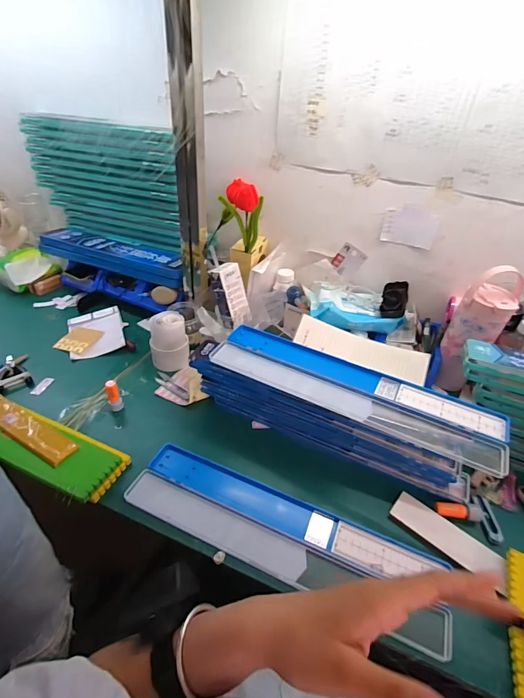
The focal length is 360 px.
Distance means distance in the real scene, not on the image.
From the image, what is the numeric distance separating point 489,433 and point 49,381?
29.82 inches

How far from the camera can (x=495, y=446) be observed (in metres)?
0.478

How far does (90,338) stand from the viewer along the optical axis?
809 mm

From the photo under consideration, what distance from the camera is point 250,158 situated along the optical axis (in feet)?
2.524

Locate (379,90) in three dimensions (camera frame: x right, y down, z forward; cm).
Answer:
(19.9, -43.7, 61.7)

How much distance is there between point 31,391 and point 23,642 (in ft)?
1.337

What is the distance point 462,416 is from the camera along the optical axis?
519 millimetres

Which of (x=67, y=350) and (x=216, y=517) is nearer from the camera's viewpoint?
(x=216, y=517)

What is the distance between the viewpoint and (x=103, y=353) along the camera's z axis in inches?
30.48

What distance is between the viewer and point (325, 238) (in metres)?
0.782

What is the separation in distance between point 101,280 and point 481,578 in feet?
3.042

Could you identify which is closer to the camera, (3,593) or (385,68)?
(3,593)

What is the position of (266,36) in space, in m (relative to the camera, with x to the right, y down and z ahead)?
(0.007, -0.551, 0.642)

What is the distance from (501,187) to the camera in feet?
2.035

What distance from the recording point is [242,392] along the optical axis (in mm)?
625

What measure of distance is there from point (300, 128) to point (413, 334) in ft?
1.499

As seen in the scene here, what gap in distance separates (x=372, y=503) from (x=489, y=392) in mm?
246

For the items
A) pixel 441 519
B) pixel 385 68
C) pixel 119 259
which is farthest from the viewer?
pixel 119 259

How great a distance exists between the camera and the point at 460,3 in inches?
20.72

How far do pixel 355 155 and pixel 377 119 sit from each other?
0.216 ft

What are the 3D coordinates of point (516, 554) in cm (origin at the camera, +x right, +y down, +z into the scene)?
(32.2, 26.0, 46.1)

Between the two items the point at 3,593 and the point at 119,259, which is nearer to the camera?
the point at 3,593

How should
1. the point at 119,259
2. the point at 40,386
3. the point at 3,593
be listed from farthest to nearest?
1. the point at 119,259
2. the point at 40,386
3. the point at 3,593
